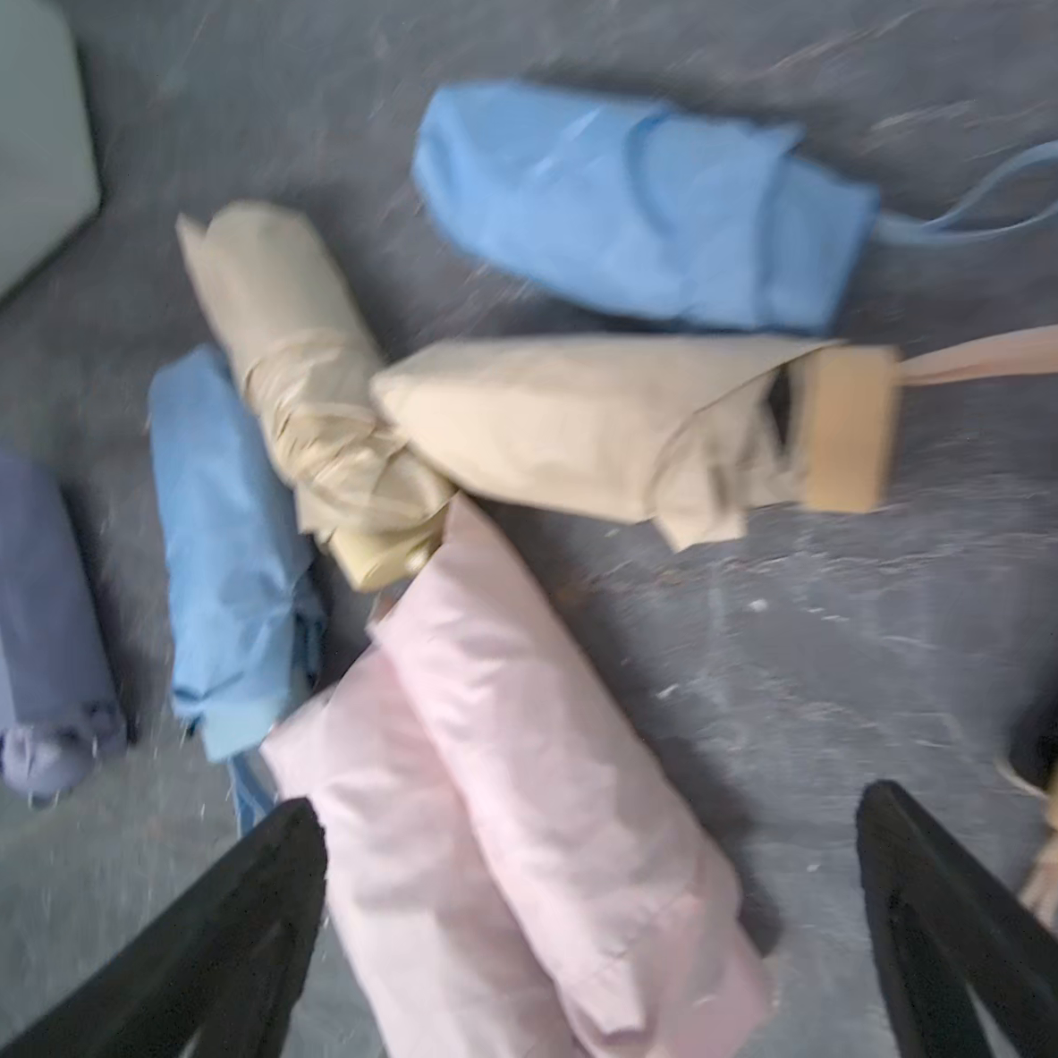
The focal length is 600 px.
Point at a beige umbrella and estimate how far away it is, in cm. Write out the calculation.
Pixel: (291, 329)
Edge pixels: (256, 414), (379, 352)
Apparent size = √((379 - 256)² + (414 - 352)²) = 138 px
Actual size ≈ 6.0 cm
Distance from the camera = focal length × actual size / apparent size = 600 × 6.0 / 138 = 26.1 cm
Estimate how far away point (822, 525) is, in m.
0.23
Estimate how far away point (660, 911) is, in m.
0.19
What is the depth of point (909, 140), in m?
0.23
